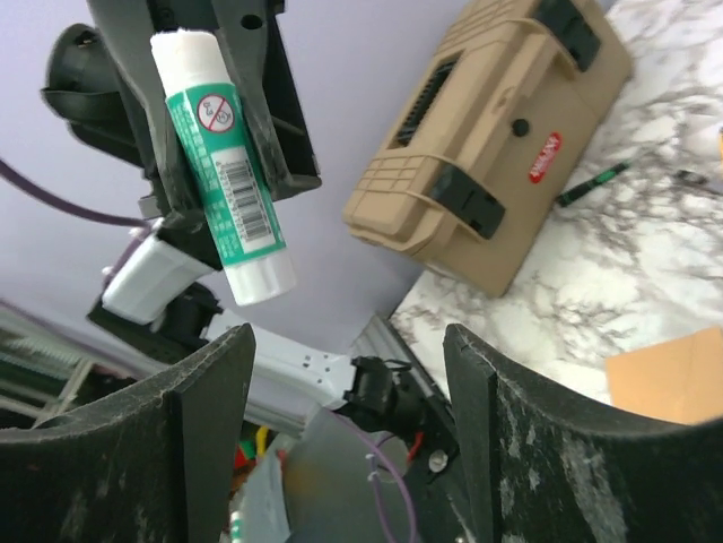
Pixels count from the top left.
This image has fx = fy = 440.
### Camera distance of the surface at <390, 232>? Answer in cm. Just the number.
55.9

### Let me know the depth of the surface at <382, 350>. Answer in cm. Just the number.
83.9

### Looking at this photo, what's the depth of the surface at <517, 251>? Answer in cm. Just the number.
63.3

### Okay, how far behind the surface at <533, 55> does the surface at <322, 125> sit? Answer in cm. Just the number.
22.1

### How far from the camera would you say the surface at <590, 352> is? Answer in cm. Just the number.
49.6

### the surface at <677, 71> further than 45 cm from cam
Yes

